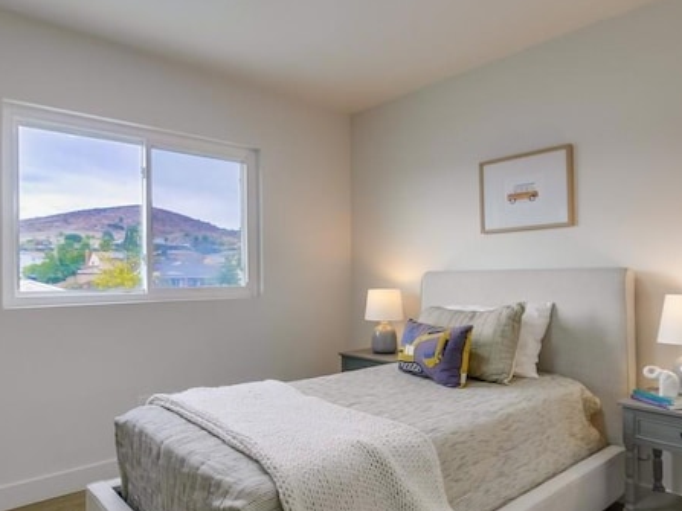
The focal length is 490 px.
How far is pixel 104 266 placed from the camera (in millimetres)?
2936

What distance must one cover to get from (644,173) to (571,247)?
1.73ft

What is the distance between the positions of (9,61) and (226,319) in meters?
1.96

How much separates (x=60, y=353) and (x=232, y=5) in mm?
2102

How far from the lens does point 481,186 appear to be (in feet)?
11.1

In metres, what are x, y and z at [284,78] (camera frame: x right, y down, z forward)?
(-0.40, -1.24, 3.48)

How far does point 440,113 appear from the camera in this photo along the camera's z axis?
3.65 metres

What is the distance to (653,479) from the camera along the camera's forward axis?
8.55ft

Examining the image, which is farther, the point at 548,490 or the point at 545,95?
the point at 545,95

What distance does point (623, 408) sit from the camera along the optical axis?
7.60ft

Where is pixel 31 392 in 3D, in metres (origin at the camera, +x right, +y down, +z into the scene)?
(-1.69, 0.75, 2.55)

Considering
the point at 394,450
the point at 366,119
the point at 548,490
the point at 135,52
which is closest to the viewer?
the point at 394,450

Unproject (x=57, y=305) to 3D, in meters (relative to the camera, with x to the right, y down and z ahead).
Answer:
(-1.61, 0.29, 2.68)

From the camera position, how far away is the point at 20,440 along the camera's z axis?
98.4 inches

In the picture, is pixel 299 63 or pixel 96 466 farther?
pixel 299 63

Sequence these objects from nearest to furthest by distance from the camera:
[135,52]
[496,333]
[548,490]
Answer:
[548,490] < [496,333] < [135,52]

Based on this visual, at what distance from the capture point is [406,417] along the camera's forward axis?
6.16 feet

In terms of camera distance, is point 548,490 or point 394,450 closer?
point 394,450

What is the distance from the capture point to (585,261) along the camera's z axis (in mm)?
2908

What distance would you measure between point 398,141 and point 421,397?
231 cm

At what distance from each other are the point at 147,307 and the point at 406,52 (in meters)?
2.28

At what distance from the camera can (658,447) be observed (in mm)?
2208

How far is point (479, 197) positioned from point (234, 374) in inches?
81.9
